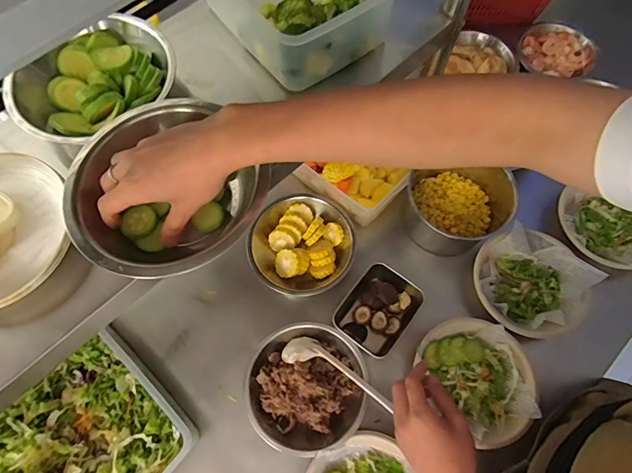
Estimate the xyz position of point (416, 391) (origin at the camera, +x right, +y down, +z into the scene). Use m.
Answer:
(0.116, 0.179, 0.452)

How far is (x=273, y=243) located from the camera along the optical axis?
0.707 metres

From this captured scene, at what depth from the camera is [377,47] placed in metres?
0.520

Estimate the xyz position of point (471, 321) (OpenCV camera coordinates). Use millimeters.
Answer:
(255, 140, 644)

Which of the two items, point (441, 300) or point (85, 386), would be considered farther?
point (441, 300)

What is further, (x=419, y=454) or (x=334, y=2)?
(x=334, y=2)

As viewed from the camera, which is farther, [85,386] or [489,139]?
[85,386]

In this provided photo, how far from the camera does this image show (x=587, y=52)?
2.719ft

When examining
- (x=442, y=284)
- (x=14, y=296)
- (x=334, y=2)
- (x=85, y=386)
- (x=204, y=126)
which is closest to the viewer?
(x=204, y=126)

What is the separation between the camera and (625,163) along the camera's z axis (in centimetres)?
24.1

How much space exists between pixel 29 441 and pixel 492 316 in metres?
0.689

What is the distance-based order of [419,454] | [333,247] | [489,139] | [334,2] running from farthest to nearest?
[333,247] → [334,2] → [419,454] → [489,139]

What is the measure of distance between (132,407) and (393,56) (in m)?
0.612

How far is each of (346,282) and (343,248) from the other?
10.2cm

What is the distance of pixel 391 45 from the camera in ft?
1.716

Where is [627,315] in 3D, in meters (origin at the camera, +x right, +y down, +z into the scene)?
(0.536, 0.137, 0.676)

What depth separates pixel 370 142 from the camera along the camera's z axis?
31.6 centimetres

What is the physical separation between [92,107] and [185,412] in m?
0.474

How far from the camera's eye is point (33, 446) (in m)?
0.501

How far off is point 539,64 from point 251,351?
84.7 cm

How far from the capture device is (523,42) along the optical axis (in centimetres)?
84.7

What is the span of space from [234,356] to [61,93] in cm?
48.1

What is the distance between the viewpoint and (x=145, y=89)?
1.515ft
